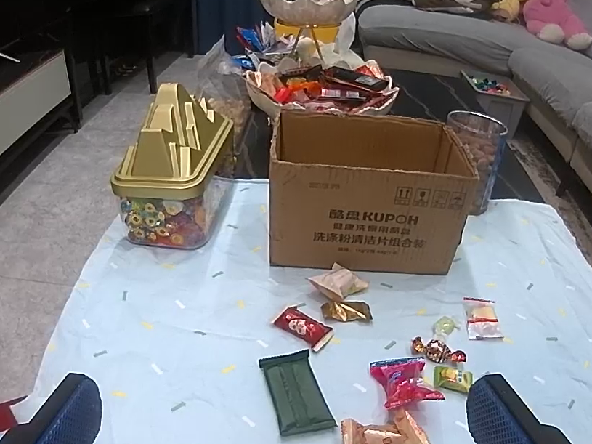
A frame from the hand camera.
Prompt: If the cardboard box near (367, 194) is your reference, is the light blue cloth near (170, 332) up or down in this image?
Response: down

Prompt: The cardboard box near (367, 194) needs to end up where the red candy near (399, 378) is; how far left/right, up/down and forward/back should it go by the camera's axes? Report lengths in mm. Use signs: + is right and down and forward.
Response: [18, 182, -79]

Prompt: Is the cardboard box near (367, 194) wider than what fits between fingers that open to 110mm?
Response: Yes.

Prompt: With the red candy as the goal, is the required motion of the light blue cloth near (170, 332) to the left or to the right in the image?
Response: right

